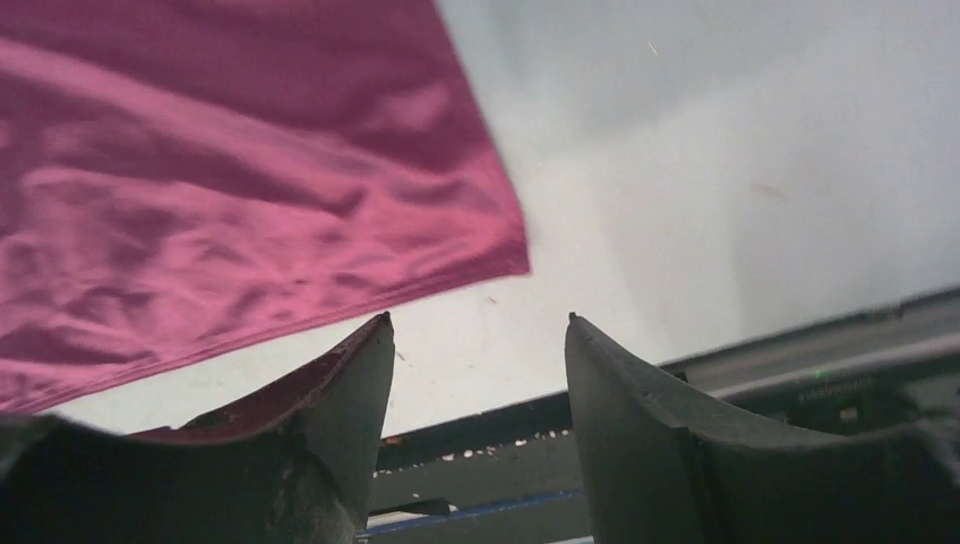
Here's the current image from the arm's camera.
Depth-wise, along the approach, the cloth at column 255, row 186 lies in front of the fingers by 6.6cm.
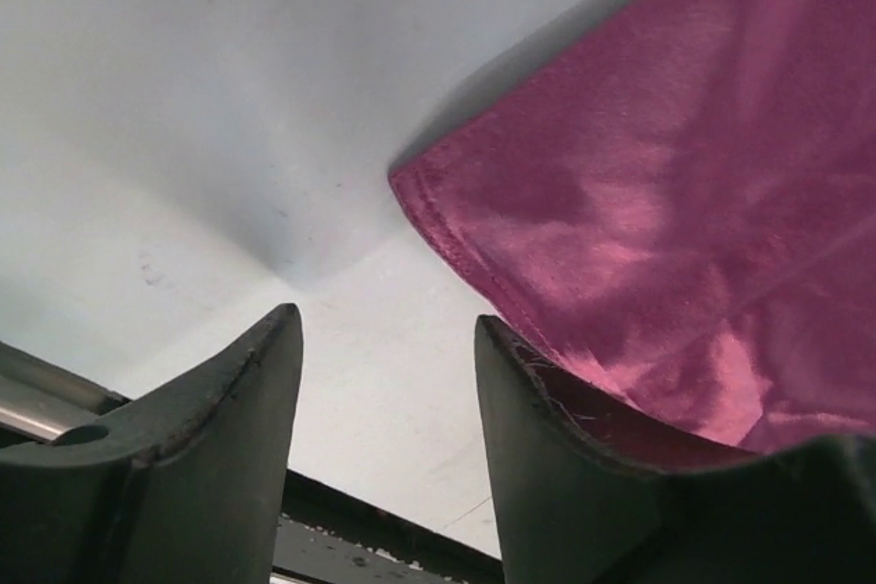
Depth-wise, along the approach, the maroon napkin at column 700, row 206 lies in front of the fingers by 2.9cm.
